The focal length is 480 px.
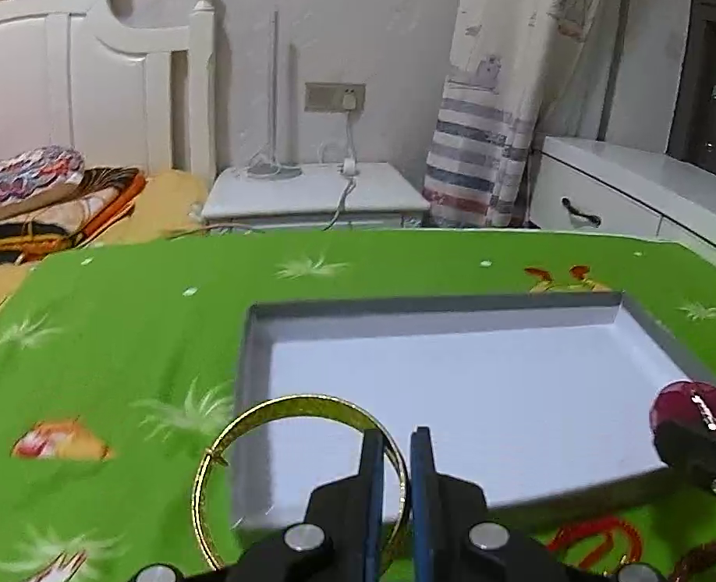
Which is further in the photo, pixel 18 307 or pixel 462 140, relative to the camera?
pixel 462 140

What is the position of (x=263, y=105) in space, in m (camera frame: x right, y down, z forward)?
(-0.278, -0.534, 1.302)

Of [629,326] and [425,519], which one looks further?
[629,326]

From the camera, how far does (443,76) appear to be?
1.344 metres

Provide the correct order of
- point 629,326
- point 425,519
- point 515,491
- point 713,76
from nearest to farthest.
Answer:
1. point 425,519
2. point 515,491
3. point 629,326
4. point 713,76

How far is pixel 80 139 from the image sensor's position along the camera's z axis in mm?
1204

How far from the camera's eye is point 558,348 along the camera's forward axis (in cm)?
32.3

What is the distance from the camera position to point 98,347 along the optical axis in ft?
1.014

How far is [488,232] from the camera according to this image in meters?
0.521

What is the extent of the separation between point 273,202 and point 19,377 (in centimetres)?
85.5

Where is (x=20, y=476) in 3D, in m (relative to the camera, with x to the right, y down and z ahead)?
(-0.188, 0.096, 0.202)

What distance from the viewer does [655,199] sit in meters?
0.619

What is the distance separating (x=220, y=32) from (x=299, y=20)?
0.737 ft

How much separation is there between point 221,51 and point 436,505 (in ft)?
4.565

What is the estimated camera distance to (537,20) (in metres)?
0.784

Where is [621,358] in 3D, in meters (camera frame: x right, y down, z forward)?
(0.194, 0.048, 0.315)

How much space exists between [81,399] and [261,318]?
13.1cm

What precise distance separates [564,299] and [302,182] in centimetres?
97.7

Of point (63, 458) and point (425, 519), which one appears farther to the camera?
point (63, 458)

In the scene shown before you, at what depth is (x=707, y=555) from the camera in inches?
6.38

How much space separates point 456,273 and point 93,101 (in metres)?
1.249

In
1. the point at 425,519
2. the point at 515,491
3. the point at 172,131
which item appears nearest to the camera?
the point at 425,519

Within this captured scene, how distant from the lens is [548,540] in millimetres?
188
